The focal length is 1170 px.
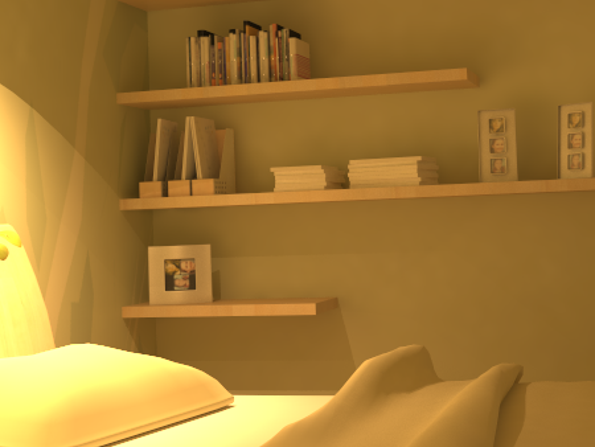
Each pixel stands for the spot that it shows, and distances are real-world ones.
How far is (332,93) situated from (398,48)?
32 cm

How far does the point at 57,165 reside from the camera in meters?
3.97

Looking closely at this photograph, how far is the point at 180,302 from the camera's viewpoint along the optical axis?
14.5 ft

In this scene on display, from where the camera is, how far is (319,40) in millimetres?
4491

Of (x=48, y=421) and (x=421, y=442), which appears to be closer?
(x=421, y=442)

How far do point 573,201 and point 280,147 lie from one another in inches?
44.4

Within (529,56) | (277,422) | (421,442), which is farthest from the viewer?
(529,56)

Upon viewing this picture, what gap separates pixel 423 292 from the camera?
14.4 ft

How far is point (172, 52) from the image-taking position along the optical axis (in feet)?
15.3

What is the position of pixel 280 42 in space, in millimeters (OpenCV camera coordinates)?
(-61, -667, 4300)

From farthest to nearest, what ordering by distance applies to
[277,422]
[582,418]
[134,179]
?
[134,179] > [277,422] > [582,418]

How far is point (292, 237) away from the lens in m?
4.53

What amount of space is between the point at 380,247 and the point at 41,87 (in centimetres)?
139

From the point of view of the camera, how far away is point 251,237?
4582mm

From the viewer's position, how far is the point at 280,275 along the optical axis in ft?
14.9

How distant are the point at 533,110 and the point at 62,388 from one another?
7.34 feet

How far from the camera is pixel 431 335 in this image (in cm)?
438

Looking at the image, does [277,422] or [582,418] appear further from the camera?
[277,422]

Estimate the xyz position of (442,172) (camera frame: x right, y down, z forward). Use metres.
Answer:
(0.54, -0.19, 4.36)

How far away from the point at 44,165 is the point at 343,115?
1.19 m

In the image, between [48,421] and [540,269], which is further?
[540,269]

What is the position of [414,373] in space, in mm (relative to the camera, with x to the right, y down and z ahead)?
(309, 394, 3132)

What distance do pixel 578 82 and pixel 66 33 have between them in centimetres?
183
